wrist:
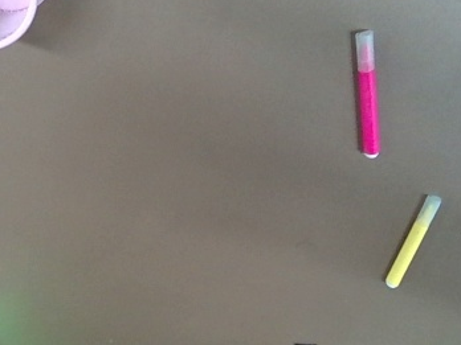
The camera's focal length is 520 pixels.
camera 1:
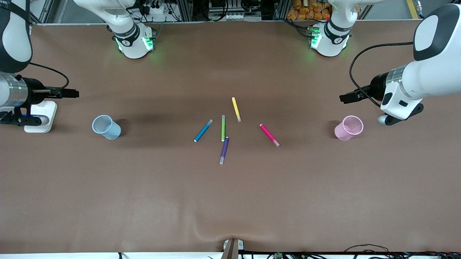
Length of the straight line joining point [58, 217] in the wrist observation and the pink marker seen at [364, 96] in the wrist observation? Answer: around 13.5 inches
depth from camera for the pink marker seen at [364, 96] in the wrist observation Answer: around 20.1 inches
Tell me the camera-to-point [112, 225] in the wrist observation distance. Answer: around 22.1 inches
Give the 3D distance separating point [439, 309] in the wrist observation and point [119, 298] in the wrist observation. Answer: around 16.2 inches
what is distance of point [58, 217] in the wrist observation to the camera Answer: around 21.6 inches
